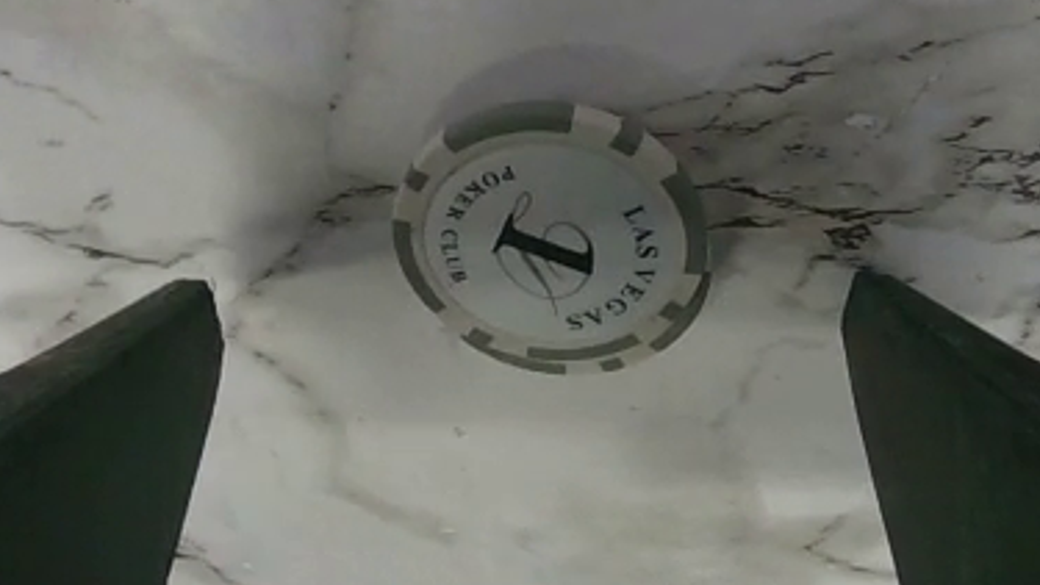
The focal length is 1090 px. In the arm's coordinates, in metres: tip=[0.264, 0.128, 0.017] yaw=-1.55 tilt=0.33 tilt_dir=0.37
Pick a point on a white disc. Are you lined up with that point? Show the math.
White disc: at (553, 239)
Spot straight below the gripper: (534, 285)
Gap right in the picture ≈ 0.003 m
Gap up in the picture ≈ 0.009 m
Picture right, in the arm's axes = (cos(yaw), sin(yaw)) = (cos(-1.55), sin(-1.55)) = (0.021, -1.000)
Picture up, in the arm's axes = (-sin(yaw), cos(yaw)) = (1.000, 0.021)
Move = gap right * picture right + gap up * picture up = 0.003 * (0.021, -1.000) + 0.009 * (1.000, 0.021) = (0.009, -0.003) m
New position = tip + move = (0.264, 0.128) + (0.009, -0.003) = (0.273, 0.125) m
Distance to move = sqrt(0.009^2 + (-0.003)^2) = 0.009 m
Lined up (within 0.02 m)? 0.009 < 0.02, so yes
